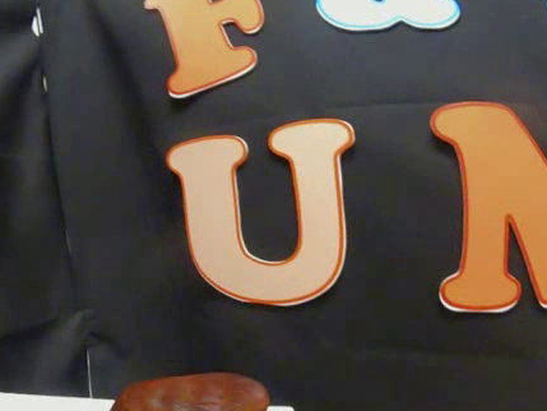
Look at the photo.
Query: camera to the surface at (167, 319) distance pls
[cm] Round it.
Result: Its depth is about 70 cm.
Query: Next: depth of the surface at (102, 110) minus depth of the surface at (274, 221). [cm] Round it.
Result: 15 cm farther.
Query: Need depth of the surface at (200, 114) from the camera. [cm] Round it.
Result: Roughly 69 cm.
Query: camera to the surface at (170, 41) distance pls
[cm] Round it.
Result: About 72 cm.
Query: Please tell me the depth of the surface at (153, 236) as seen from the camera. [cm] Round it.
Result: I'd say 72 cm.
Query: Q: distance between the surface at (167, 319) and the surface at (200, 114)? [cm] Round it.
Result: Best guess: 42 cm.
Query: At what distance from the camera does the surface at (59, 312) appear? [cm] Round it.
Result: The depth is 71 cm.
